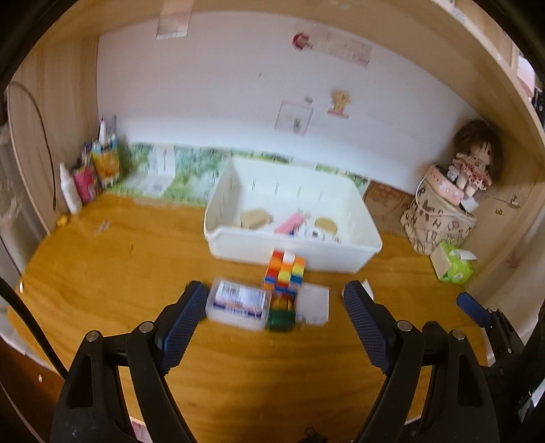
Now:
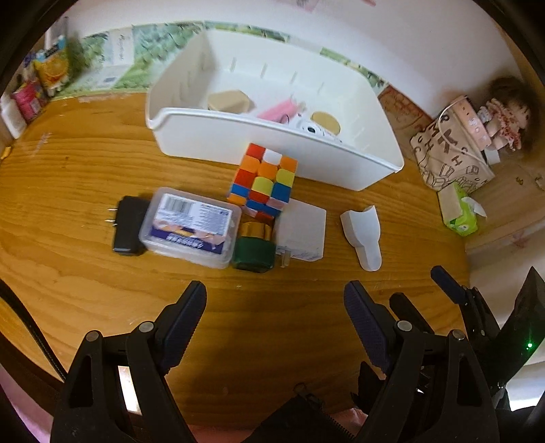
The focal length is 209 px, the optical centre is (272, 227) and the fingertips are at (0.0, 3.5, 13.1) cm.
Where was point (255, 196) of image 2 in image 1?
[280, 284]
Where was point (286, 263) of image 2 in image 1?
[304, 326]
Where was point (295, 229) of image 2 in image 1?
[307, 303]
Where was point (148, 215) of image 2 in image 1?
[210, 295]
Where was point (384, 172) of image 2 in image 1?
[369, 256]
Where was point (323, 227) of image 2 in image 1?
[327, 301]
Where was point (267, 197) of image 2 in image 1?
[287, 284]
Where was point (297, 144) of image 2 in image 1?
[305, 248]
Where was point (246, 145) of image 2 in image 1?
[272, 252]
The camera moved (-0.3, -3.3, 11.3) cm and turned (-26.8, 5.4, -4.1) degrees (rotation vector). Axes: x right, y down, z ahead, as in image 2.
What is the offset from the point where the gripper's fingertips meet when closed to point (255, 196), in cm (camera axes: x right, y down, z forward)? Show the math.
Same point in image 1: (280, 284)
Lens distortion: too large to triangulate
Estimated depth ≈ 19.3 cm
Right of the camera = (x - centre x) · depth / focal length = (255 - 272) · 19.3 / 209 = -1.6 cm
Down from the camera = (y - centre y) · depth / focal length = (196 - 227) · 19.3 / 209 = -2.9 cm
From the fingertips = (right, down, depth) - fingertips = (-1.6, -2.9, 19.3) - (0.0, 3.5, 13.1) = (-1.6, -6.4, 6.2) cm
Between the fingers? no
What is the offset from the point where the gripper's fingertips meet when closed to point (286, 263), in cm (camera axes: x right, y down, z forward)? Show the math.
Same point in image 1: (304, 326)
Lens distortion: too large to triangulate
Estimated depth ≈ 20.9 cm
Right of the camera = (x - centre x) · depth / focal length = (286 - 272) · 20.9 / 209 = 1.4 cm
Down from the camera = (y - centre y) · depth / focal length = (263 - 227) · 20.9 / 209 = 3.6 cm
From the fingertips = (right, down, depth) - fingertips = (1.4, 3.6, 20.9) - (0.0, 3.5, 13.1) = (1.4, 0.1, 7.8) cm
Between the fingers? no
